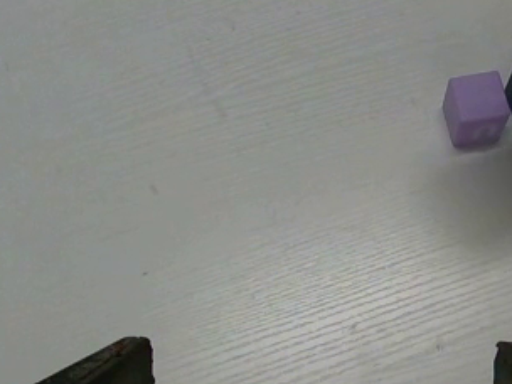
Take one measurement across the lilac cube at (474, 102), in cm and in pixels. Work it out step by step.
Real size ≈ 4.2 cm
Edges: (469, 76), (483, 146)
Size in pixels = √((483 − 469)² + (146 − 76)²) = 71 px
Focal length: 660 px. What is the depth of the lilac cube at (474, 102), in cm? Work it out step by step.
Depth = focal length × real size / size in pixels = 660 × 4.2 / 71 = 39.0 cm
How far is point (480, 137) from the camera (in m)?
0.393
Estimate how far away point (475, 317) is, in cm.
37.4
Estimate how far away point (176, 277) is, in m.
0.383
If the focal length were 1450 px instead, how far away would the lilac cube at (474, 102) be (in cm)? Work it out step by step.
Depth = focal length × real size / size in pixels = 1450 × 4.2 / 71 = 85.8 cm
